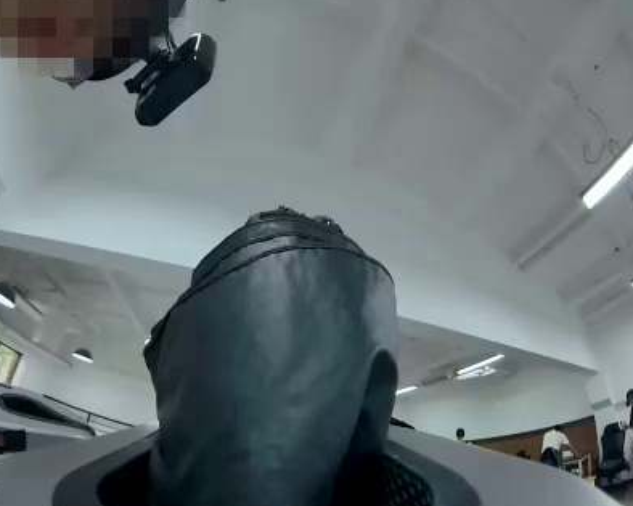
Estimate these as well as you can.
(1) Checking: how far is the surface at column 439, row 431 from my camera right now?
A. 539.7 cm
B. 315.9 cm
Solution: A
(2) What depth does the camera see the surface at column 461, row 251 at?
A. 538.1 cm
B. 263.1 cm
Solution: B
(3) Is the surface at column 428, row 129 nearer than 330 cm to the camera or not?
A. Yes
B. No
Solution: A
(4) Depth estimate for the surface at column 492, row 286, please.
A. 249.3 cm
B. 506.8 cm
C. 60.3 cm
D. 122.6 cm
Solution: A
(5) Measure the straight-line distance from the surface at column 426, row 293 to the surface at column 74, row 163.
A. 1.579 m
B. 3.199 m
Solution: B
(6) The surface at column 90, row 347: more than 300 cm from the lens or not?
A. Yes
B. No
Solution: A
